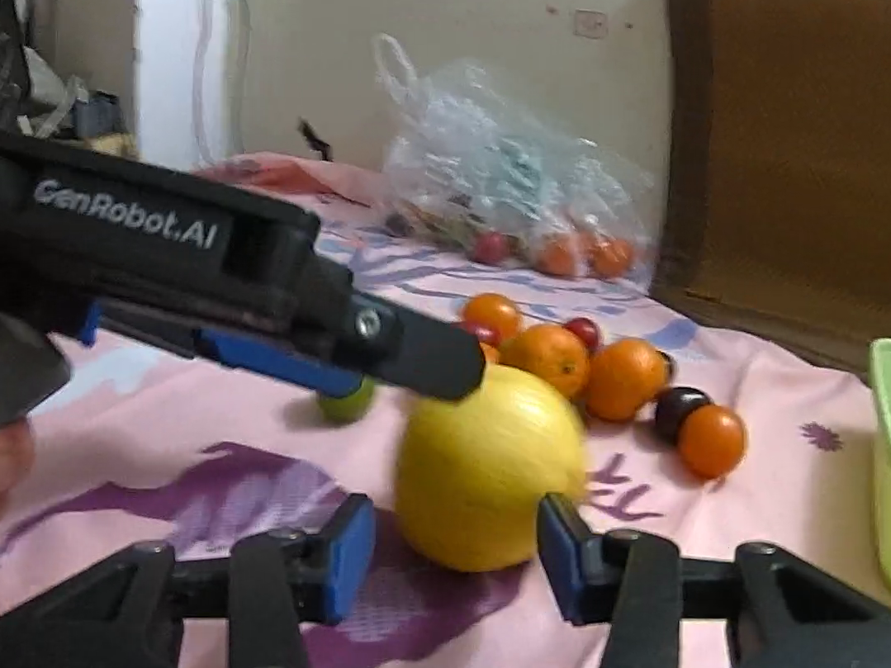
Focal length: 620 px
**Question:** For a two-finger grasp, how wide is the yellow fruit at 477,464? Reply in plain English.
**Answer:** I'd estimate 5.4 cm.

